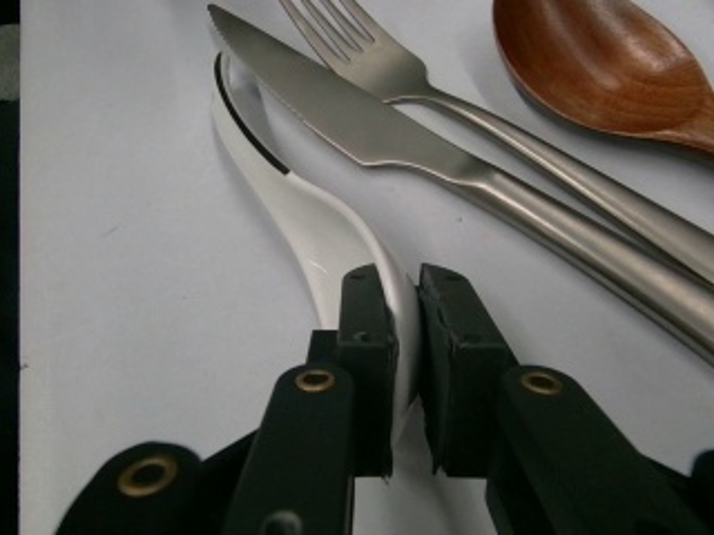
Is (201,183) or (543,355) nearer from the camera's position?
(543,355)

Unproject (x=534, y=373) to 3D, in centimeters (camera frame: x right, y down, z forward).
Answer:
(2.5, 1.5, 6.9)

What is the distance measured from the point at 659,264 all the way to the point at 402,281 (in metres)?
0.064

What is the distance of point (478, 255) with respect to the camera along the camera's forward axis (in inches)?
5.07

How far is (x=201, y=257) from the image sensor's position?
14.4cm

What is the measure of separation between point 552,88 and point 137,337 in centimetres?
13.5

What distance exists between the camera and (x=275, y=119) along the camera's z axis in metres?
0.162

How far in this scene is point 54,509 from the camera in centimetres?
12.0

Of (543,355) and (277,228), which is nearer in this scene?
(543,355)

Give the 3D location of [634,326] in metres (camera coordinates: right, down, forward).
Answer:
(0.065, 0.014, 0.114)

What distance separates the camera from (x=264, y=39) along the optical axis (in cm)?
17.2

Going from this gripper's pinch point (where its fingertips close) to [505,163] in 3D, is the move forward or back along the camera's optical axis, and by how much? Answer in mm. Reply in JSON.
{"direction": "forward", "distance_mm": 26}

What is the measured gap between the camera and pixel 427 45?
0.539 feet

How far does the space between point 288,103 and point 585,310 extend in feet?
0.353

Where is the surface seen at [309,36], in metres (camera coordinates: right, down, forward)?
(-0.017, -0.083, 0.174)

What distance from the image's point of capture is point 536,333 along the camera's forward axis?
0.118m

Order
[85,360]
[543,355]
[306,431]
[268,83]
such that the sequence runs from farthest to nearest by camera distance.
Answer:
[268,83]
[85,360]
[543,355]
[306,431]

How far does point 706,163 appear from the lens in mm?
128

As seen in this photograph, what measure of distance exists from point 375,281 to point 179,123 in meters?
0.114

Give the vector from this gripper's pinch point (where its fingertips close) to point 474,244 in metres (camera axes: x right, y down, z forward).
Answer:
(0.024, -0.013, 0.018)

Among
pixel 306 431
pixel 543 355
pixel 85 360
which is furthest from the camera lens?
pixel 85 360

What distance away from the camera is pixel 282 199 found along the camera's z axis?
0.422 ft

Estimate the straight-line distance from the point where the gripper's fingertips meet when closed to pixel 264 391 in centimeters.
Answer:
4.1

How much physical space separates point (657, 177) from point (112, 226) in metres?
0.161

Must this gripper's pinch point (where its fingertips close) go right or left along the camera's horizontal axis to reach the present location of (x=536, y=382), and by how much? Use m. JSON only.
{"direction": "right", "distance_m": 0.018}

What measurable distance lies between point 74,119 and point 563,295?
0.592 feet

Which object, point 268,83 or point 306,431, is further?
point 268,83
